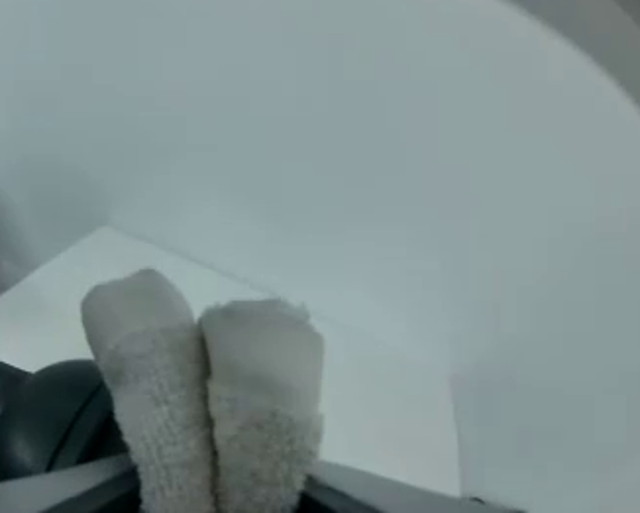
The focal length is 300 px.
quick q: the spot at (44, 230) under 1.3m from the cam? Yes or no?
Yes.

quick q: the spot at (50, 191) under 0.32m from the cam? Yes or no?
No.

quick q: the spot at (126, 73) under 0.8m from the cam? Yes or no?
Yes.

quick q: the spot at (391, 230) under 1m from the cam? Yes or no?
Yes.

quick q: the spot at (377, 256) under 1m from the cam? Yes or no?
Yes.

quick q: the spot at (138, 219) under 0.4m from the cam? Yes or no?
No.

